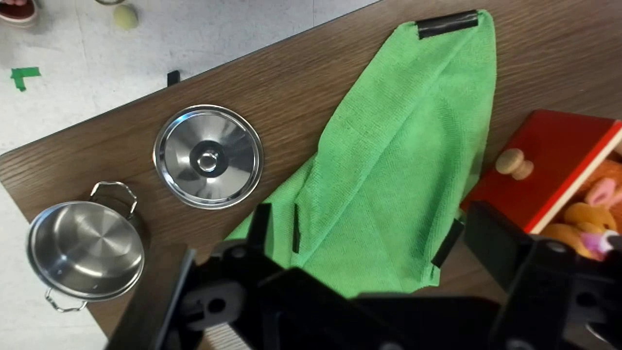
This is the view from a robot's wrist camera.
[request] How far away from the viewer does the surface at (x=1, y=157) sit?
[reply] roughly 12.7 inches
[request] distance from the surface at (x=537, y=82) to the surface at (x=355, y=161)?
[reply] roughly 7.1 inches
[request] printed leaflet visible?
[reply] no
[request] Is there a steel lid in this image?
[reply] yes
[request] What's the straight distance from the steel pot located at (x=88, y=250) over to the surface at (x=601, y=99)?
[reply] roughly 20.0 inches
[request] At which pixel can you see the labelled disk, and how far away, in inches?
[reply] labelled disk not found
